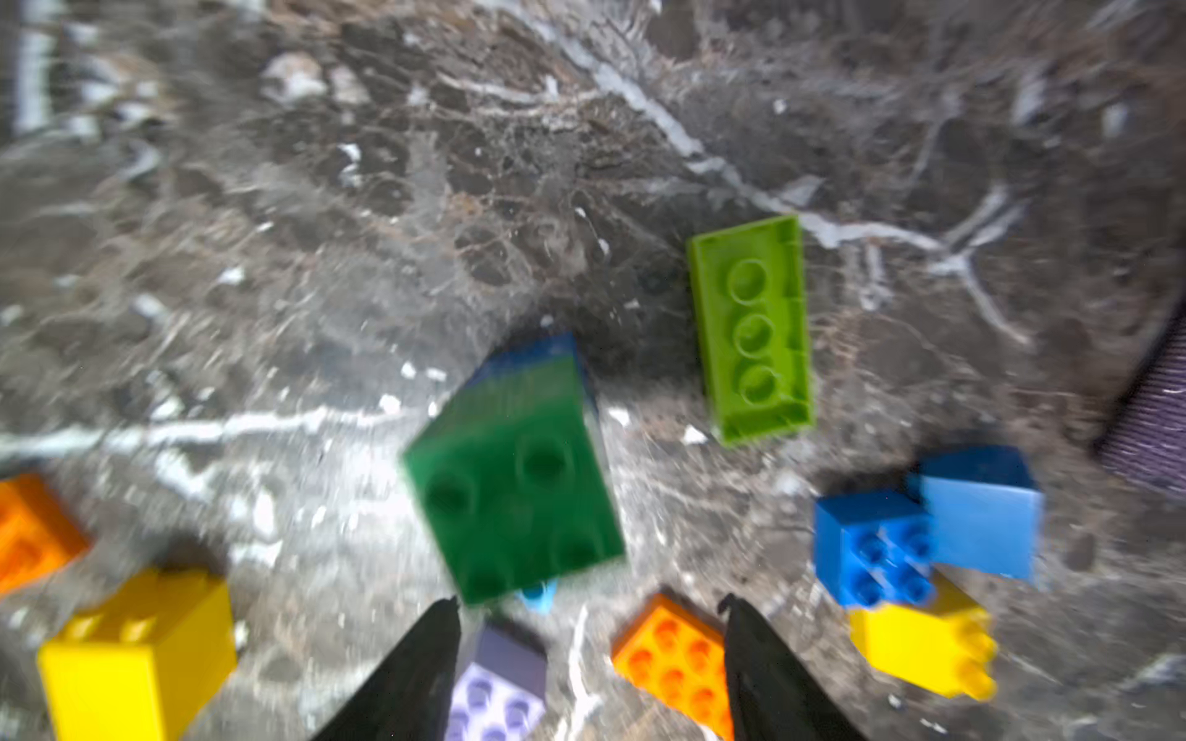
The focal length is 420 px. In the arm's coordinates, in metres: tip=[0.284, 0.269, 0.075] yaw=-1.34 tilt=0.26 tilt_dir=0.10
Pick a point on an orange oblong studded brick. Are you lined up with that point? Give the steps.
Orange oblong studded brick: pixel (669, 652)
Where the gripper would land: (584, 488)
Offset right in the picture ≈ 0.034 m
Offset up in the picture ≈ -0.060 m
Picture right, in the arm's axes = (cos(yaw), sin(yaw)) = (cos(-1.34), sin(-1.34)) = (0.229, -0.973)
Picture up, in the arm's axes = (-sin(yaw), cos(yaw)) = (0.973, 0.229)
Move = offset right × picture right + offset up × picture up = 0.034 × (0.229, -0.973) + (-0.060) × (0.973, 0.229) = (-0.051, -0.047) m
Goal = tip + move = (0.284, 0.269) + (-0.051, -0.047) = (0.233, 0.222) m
Distance to move = √((-0.051)² + (-0.047)²) = 0.069 m
Lined up (within 0.02 m)? 0.069 ≥ 0.02, so no
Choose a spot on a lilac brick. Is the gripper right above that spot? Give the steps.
Lilac brick: pixel (496, 711)
Where the gripper would land: (584, 488)
Offset right in the picture ≈ -0.032 m
Offset up in the picture ≈ -0.074 m
Picture right, in the arm's axes = (cos(yaw), sin(yaw)) = (cos(-1.34), sin(-1.34)) = (0.229, -0.973)
Picture up, in the arm's axes = (-sin(yaw), cos(yaw)) = (0.973, 0.229)
Move = offset right × picture right + offset up × picture up = -0.032 × (0.229, -0.973) + (-0.074) × (0.973, 0.229) = (-0.079, 0.014) m
Goal = tip + move = (0.284, 0.269) + (-0.079, 0.014) = (0.205, 0.283) m
Distance to move = √((-0.079)² + 0.014²) = 0.080 m
Lined up (within 0.02 m)? 0.080 ≥ 0.02, so no
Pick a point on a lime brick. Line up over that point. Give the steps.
Lime brick: pixel (747, 260)
Where the gripper would land: (584, 488)
Offset right in the picture ≈ 0.051 m
Offset up in the picture ≈ 0.077 m
Picture right, in the arm's axes = (cos(yaw), sin(yaw)) = (cos(-1.34), sin(-1.34)) = (0.229, -0.973)
Picture up, in the arm's axes = (-sin(yaw), cos(yaw)) = (0.973, 0.229)
Move = offset right × picture right + offset up × picture up = 0.051 × (0.229, -0.973) + 0.077 × (0.973, 0.229) = (0.087, -0.032) m
Goal = tip + move = (0.284, 0.269) + (0.087, -0.032) = (0.371, 0.237) m
Distance to move = √(0.087² + (-0.032)²) = 0.093 m
Lined up to begin with (within 0.02 m)? 0.093 ≥ 0.02, so no
